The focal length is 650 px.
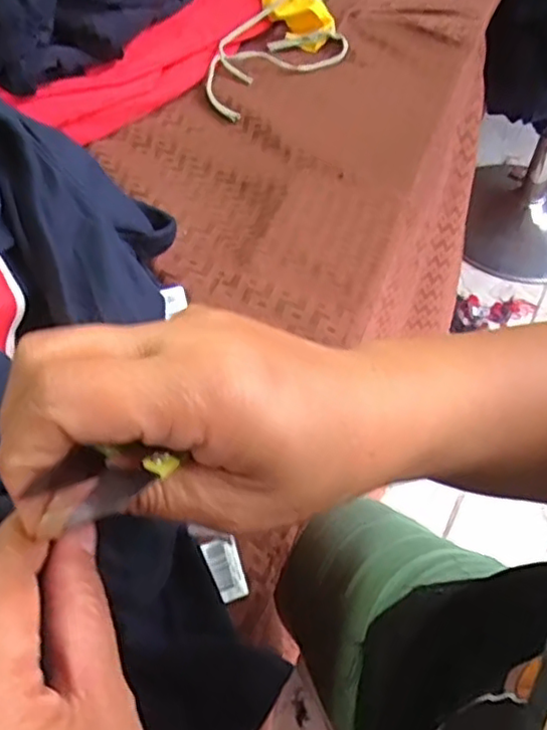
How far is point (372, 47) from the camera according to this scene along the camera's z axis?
2.332 feet

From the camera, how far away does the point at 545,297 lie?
1385 mm

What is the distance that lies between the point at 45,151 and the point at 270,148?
0.914 ft

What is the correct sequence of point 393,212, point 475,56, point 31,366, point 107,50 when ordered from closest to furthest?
point 31,366 → point 393,212 → point 107,50 → point 475,56

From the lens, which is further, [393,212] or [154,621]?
[393,212]

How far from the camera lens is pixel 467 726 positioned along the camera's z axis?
0.930ft

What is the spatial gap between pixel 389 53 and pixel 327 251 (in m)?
0.343

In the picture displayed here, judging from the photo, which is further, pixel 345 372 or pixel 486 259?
pixel 486 259

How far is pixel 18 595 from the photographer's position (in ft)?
0.517

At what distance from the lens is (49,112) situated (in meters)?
0.557

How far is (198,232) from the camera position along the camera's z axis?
0.533 metres

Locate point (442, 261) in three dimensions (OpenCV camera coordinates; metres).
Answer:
(0.201, -0.123, 0.776)

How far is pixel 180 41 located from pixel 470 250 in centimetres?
89.4

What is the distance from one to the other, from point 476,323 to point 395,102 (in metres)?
0.766

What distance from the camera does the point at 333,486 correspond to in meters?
0.188

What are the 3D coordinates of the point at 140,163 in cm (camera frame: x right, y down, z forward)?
(-11.9, -18.0, 57.9)

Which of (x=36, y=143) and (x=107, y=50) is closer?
(x=36, y=143)

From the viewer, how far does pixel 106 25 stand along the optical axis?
57.3cm

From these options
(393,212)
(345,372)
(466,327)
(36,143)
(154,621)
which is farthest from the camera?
(466,327)

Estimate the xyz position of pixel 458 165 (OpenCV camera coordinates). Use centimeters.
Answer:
(20.9, -22.6, 73.8)

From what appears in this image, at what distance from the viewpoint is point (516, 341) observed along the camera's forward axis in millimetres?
278

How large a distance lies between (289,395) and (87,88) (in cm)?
52.9
